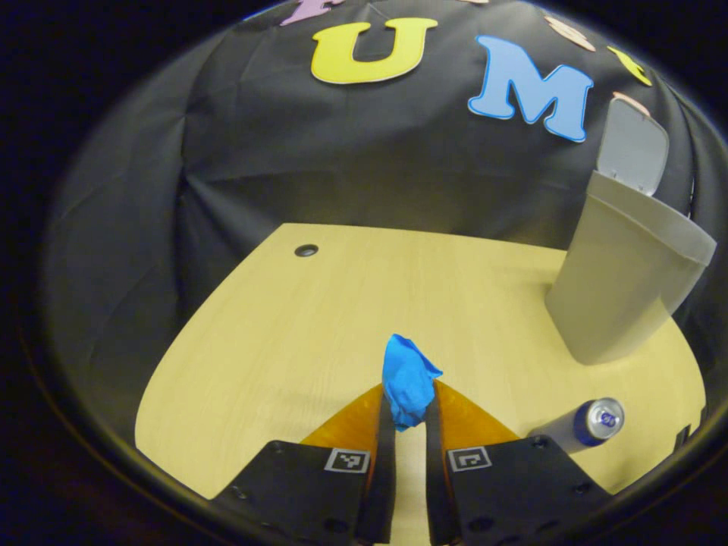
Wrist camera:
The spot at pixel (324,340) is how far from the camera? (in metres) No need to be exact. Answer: The distance from the camera to the spot at pixel (324,340) is 0.47 metres.
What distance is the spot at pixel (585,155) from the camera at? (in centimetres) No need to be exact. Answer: Looking through the camera, the spot at pixel (585,155) is about 39 centimetres away.
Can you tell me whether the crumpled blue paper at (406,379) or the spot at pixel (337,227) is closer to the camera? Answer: Between the spot at pixel (337,227) and the crumpled blue paper at (406,379), the nearer to the camera turns out to be the crumpled blue paper at (406,379).
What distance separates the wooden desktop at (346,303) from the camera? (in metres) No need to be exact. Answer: Measured from the camera, the wooden desktop at (346,303) is 0.55 metres away.
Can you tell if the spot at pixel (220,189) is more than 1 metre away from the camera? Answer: No
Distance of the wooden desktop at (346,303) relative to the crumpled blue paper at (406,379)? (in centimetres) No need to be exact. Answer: The distance from the crumpled blue paper at (406,379) to the wooden desktop at (346,303) is 44 centimetres.
